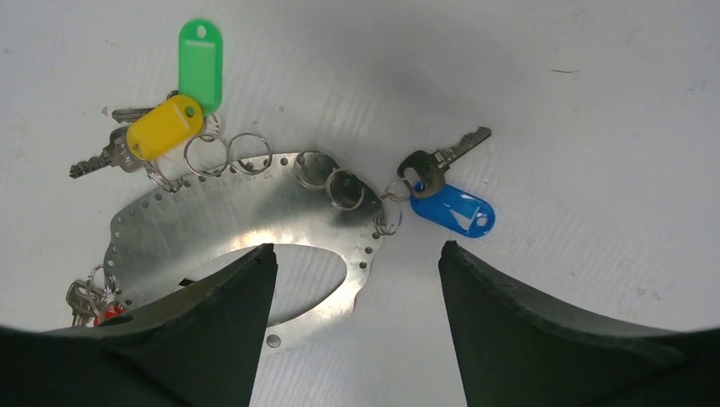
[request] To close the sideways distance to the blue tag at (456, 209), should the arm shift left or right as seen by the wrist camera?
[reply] right
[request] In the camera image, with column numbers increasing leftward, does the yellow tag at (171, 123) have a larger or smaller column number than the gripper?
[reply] larger
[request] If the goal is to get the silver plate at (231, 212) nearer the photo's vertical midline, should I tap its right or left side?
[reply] left
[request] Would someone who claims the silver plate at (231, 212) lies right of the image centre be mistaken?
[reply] yes
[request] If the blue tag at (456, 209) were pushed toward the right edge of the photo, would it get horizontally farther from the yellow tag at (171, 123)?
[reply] yes
